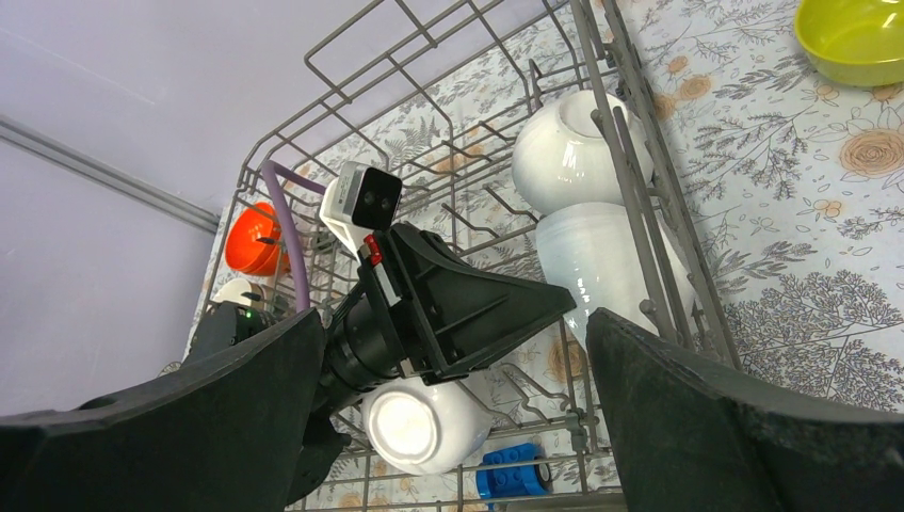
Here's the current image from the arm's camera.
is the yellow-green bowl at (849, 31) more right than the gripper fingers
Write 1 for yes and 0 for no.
1

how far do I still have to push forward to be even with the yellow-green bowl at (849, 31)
Approx. 12in.

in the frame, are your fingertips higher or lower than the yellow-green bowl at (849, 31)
Lower.

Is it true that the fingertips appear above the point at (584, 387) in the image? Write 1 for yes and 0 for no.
1.

